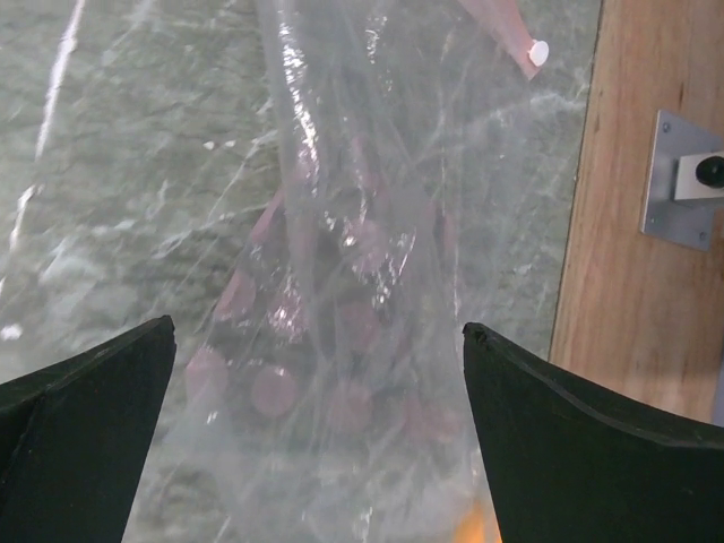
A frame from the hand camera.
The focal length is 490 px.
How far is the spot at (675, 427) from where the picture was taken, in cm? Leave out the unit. 8
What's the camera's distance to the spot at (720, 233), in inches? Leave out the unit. 18
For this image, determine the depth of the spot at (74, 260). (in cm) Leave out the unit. 21
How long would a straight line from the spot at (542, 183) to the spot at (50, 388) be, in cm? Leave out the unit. 34
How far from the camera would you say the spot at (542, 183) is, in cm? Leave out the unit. 36
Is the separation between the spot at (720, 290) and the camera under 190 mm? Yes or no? no
